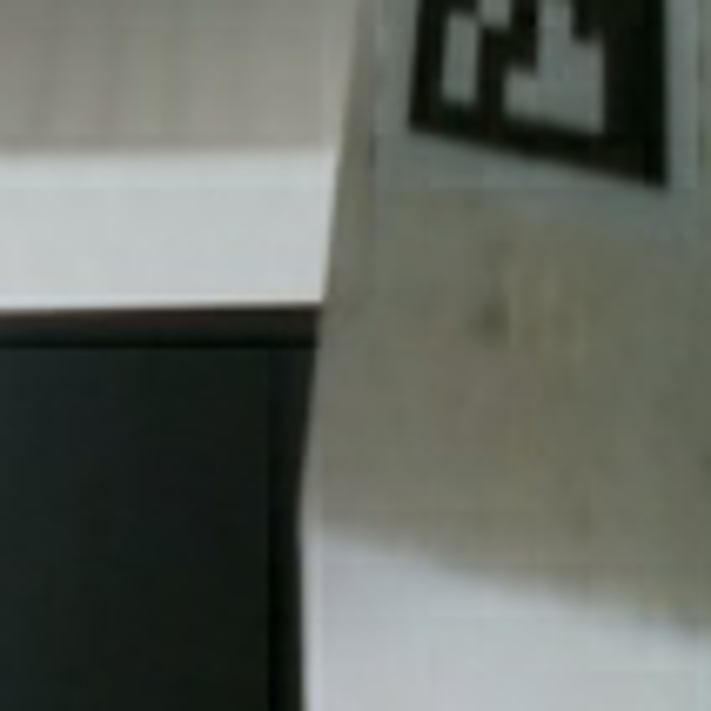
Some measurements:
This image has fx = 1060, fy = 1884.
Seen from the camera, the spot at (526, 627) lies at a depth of 7.3 cm.
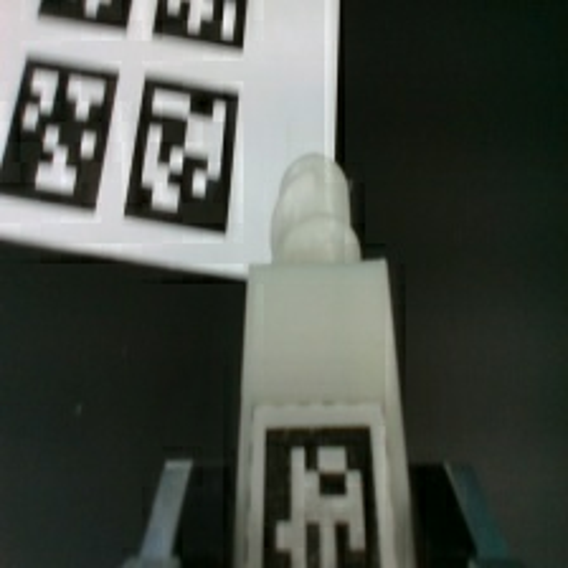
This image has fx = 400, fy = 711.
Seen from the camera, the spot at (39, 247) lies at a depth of 18.0 cm.
